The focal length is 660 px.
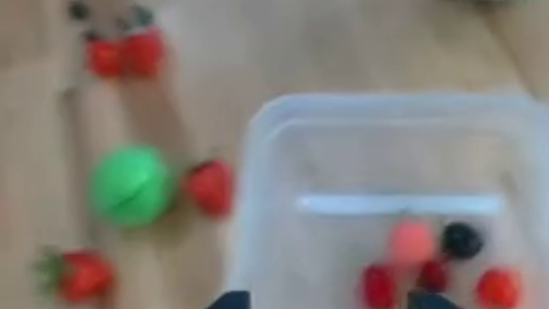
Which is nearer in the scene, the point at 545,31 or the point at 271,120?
the point at 271,120

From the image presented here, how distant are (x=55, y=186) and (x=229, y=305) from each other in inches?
14.90

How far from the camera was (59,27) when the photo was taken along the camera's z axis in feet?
1.716

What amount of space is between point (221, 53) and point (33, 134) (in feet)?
0.482

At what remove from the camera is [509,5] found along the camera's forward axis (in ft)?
1.545

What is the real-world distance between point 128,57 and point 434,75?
8.43 inches

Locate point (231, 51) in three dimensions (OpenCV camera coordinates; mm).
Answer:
(-31, -74, 485)

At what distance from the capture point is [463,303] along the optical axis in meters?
0.369

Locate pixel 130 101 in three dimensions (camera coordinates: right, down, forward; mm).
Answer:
(-103, -37, 476)

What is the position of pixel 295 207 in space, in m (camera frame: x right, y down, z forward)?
(0.013, 0.034, 0.415)

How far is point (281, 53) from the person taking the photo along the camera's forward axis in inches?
18.81

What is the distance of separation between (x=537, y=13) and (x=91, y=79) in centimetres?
32.1

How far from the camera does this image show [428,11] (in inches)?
18.85

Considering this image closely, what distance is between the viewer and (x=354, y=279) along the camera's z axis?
1.265ft

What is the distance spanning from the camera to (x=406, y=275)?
0.376 meters

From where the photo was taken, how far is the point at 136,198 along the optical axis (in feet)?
1.294

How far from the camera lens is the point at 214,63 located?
0.482m

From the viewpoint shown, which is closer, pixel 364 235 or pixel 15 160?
pixel 364 235

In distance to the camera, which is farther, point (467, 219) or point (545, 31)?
point (545, 31)

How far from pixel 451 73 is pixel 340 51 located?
78 mm

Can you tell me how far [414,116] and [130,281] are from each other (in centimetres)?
19.9
